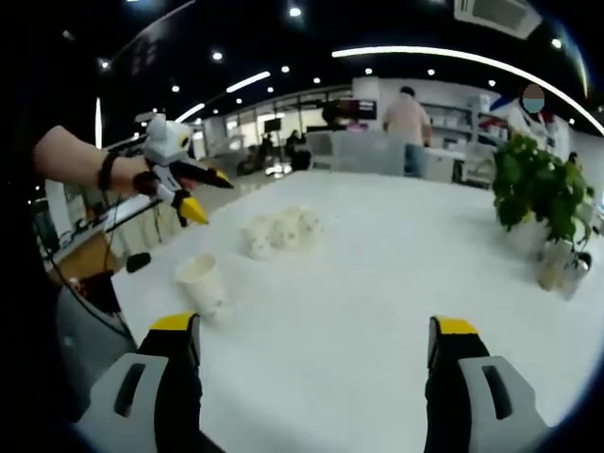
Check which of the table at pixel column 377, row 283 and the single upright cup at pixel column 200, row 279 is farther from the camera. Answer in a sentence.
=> It would be the table.
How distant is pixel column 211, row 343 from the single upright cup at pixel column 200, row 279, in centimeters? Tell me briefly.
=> Best guess: 11 centimeters.
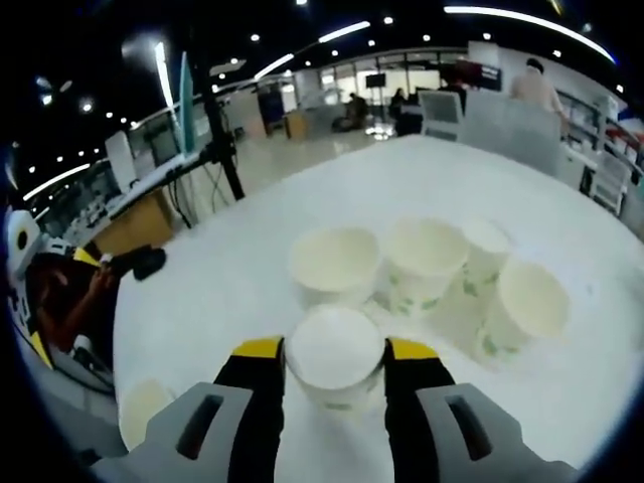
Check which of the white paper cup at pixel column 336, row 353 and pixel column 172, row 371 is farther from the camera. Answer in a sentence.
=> It would be pixel column 172, row 371.
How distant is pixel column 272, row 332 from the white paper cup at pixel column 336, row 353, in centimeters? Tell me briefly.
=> Best guess: 14 centimeters.
